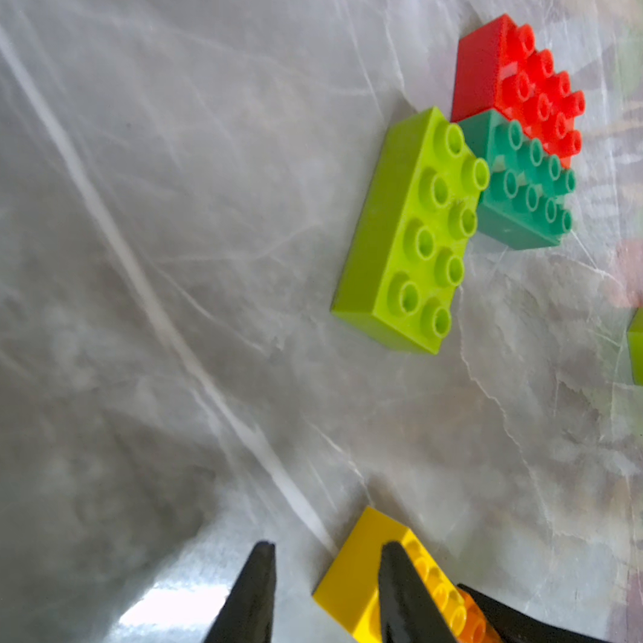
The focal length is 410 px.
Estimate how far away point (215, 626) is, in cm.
6.9
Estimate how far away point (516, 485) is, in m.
0.206
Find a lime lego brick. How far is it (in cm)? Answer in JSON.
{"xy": [403, 272], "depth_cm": 11.7}
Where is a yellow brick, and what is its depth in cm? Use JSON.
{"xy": [347, 592], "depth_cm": 12.1}
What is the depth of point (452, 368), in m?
0.167
